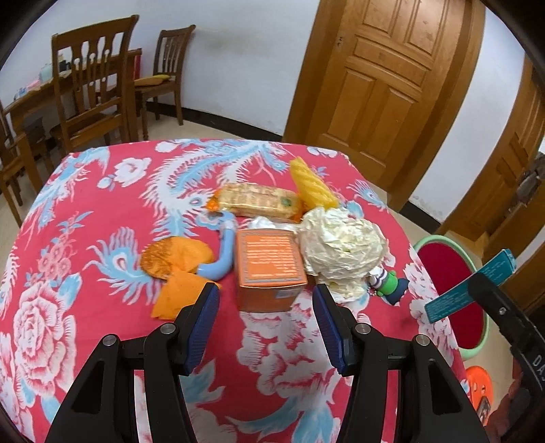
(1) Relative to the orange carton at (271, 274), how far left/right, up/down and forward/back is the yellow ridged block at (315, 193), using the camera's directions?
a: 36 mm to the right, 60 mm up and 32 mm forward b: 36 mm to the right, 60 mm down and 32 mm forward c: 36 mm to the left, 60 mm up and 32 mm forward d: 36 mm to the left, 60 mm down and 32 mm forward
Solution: a
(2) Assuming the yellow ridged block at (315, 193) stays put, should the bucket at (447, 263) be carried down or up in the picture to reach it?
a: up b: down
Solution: a
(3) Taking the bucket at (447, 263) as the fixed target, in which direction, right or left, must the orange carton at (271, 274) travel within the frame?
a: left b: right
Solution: b
